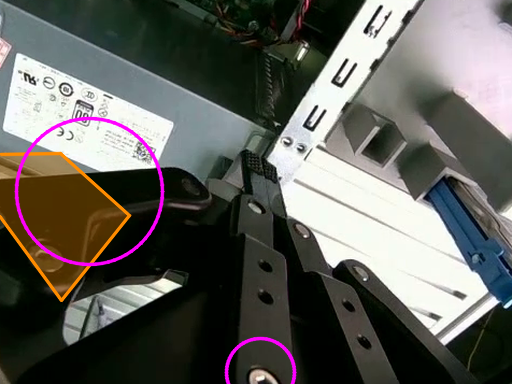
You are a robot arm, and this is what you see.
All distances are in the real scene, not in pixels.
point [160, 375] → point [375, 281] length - 74 mm
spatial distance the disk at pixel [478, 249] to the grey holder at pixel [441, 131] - 101 mm
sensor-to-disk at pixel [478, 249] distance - 288 mm
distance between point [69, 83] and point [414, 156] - 294 mm
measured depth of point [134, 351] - 67 mm
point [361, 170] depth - 397 mm
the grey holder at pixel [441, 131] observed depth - 343 mm
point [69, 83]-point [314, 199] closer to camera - Point [69, 83]
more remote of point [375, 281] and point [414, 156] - Point [414, 156]
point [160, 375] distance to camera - 65 mm
